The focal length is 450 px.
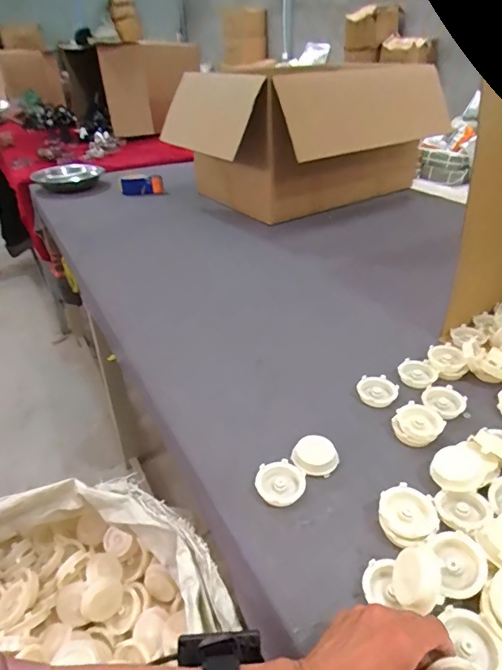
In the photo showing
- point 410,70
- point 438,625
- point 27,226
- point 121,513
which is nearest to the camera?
point 438,625

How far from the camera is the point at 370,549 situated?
0.477 meters

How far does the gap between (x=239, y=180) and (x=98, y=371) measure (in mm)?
1028

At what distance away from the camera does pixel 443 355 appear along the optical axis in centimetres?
72.6

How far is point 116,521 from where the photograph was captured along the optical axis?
60.8cm

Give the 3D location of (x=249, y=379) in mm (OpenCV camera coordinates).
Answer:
(-6, 145, 1448)

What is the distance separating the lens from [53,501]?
639 millimetres

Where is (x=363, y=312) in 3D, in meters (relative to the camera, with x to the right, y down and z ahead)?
(0.335, -0.067, 1.332)

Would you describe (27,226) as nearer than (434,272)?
No

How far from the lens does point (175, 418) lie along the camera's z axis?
1584mm

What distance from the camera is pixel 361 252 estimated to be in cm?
123.3

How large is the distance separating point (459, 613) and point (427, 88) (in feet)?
4.203

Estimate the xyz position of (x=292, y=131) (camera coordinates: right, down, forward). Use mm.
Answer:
(109, -527, 1162)

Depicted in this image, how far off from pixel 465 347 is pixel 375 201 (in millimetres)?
892

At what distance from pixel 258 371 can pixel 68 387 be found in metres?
0.879

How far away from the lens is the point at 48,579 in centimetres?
65.6

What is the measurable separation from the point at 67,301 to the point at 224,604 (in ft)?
5.798

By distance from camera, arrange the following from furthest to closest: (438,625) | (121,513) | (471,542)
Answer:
(121,513) → (471,542) → (438,625)

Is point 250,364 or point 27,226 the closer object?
point 250,364

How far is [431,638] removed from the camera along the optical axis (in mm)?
344

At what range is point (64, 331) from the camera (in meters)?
2.146

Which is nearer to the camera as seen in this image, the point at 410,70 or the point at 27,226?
the point at 410,70

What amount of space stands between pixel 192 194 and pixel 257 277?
0.505 meters
